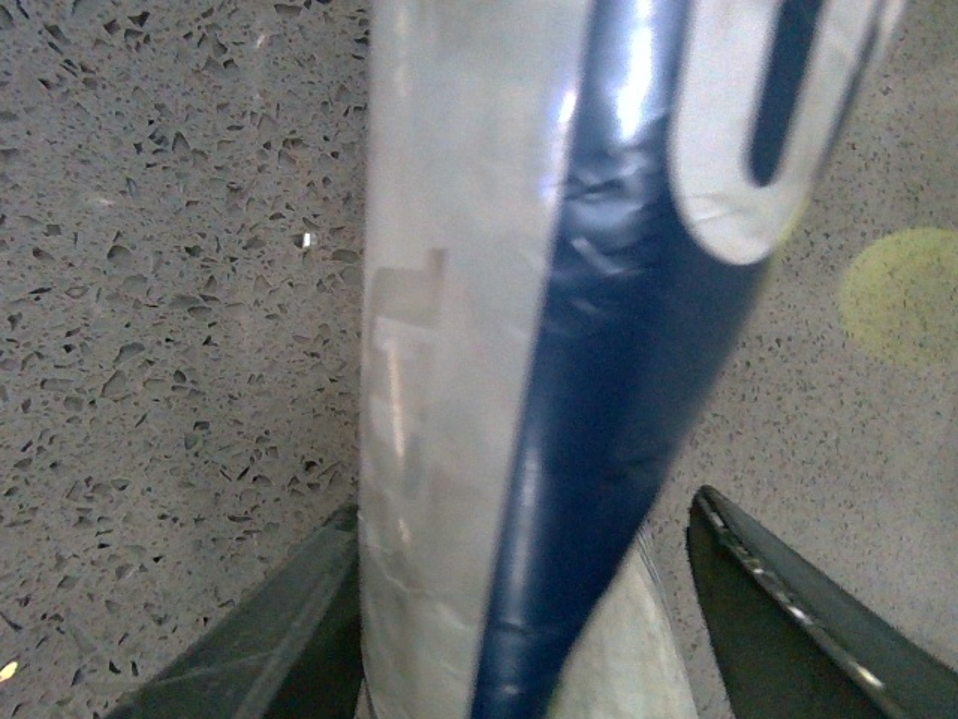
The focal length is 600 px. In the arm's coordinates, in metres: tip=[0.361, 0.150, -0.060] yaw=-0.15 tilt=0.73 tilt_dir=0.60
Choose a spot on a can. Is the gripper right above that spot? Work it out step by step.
Can: pixel (494, 298)
Going straight down, the gripper lands at: (429, 462)
Gap right in the image ≈ -0.022 m, ignoring height (the point only appears right of the landing spot because of the viewpoint)
Gap up in the image ≈ 0.032 m
Image right, in the arm's axes = (cos(yaw), sin(yaw)) = (cos(-0.15), sin(-0.15)) = (0.989, -0.149)
Image up, in the arm's axes = (-sin(yaw), cos(yaw)) = (0.149, 0.989)
Move = gap right × image right + gap up × image up = -0.022 × (0.989, -0.149) + 0.032 × (0.149, 0.989) = (-0.017, 0.035) m
Goal = tip + move = (0.361, 0.150) + (-0.017, 0.035) = (0.344, 0.185) m
Distance to move = √((-0.017)² + 0.035²) = 0.039 m
Lined up (within 0.02 m)? 0.039 ≥ 0.02, so no
